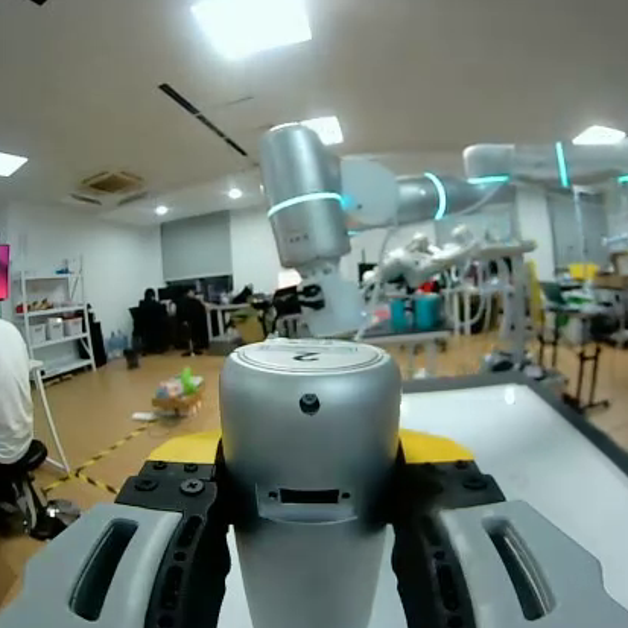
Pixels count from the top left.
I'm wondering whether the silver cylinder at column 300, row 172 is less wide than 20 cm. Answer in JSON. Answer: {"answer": true}
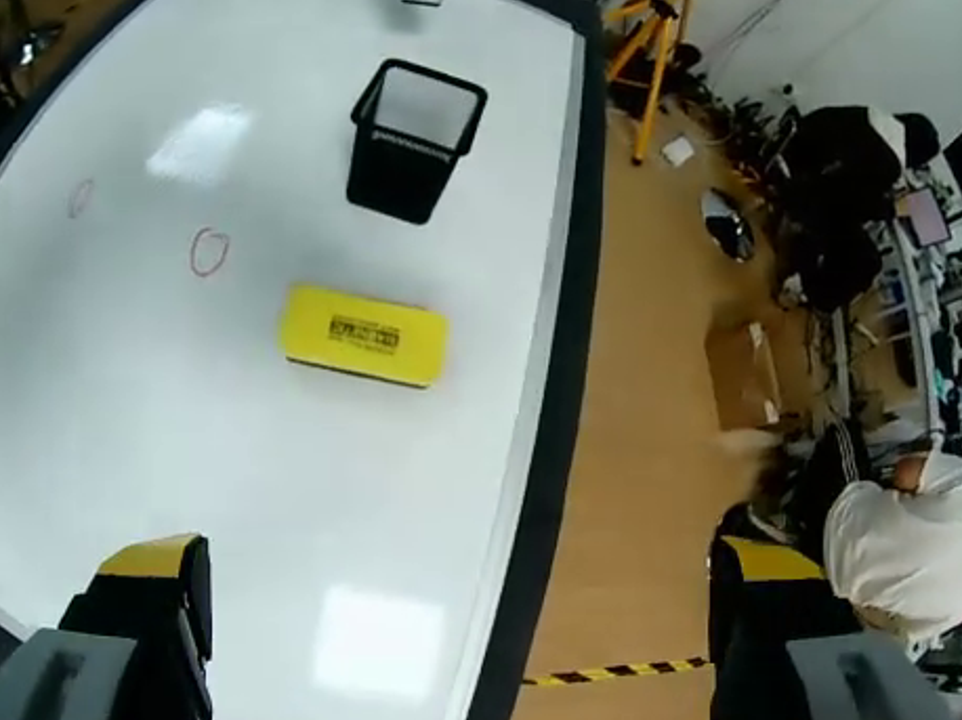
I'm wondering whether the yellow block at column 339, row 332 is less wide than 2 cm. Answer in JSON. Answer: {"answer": false}
